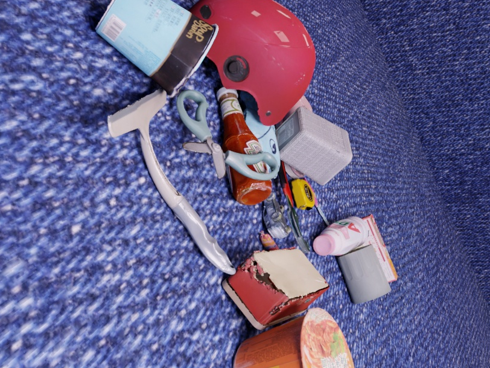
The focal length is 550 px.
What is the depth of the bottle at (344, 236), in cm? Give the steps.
Edges: (313, 249), (368, 225)
Real span ≈ 12.0 cm
Apparent span = √((368 − 313)² + (249 − 225)²) = 60 px
Distance from the camera = focal length × real span ÷ apparent span = 550 × 12.0 ÷ 60 = 110.0 cm
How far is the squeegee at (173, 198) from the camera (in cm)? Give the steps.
Edges: (155, 90), (227, 274)
Real span ≈ 24.1 cm
Apparent span = √((227 − 155)² + (274 − 90)²) = 198 px
Distance from the camera = focal length × real span ÷ apparent span = 550 × 24.1 ÷ 198 = 66.9 cm
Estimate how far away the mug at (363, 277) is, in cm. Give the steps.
Edges: (353, 250), (373, 299)
Real span ≈ 11.2 cm
Apparent span = √((373 − 353)² + (299 − 250)²) = 53 px
Distance from the camera = focal length × real span ÷ apparent span = 550 × 11.2 ÷ 53 = 116.2 cm
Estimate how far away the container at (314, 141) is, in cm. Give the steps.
Edges: (280, 125), (346, 165)
Real span ≈ 14.3 cm
Apparent span = √((346 − 280)² + (165 − 125)²) = 77 px
Distance from the camera = focal length × real span ÷ apparent span = 550 × 14.3 ÷ 77 = 102.1 cm
